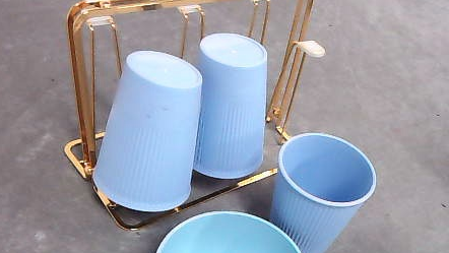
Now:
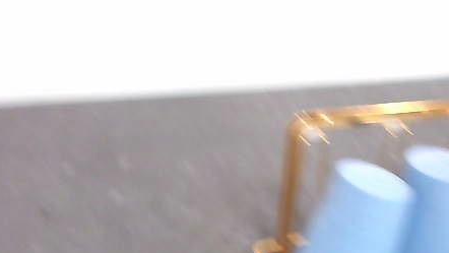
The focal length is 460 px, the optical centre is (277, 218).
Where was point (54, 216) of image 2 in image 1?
out of view
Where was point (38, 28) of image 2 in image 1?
out of view
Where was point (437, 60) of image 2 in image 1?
out of view
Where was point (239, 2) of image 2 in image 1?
out of view
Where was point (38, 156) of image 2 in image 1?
out of view
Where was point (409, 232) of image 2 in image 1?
[209, 118]
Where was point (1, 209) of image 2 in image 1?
out of view
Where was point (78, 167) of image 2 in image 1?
out of view
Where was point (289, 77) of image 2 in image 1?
out of view
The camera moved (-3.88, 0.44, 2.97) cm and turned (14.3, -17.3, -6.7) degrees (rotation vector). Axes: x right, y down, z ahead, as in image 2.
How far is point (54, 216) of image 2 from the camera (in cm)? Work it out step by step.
Same point in image 1: out of view, so can't triangulate
Estimated depth ≈ 49.4 cm
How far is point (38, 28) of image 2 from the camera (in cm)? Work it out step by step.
Same point in image 1: out of view, so can't triangulate
Estimated depth ≈ 63.0 cm
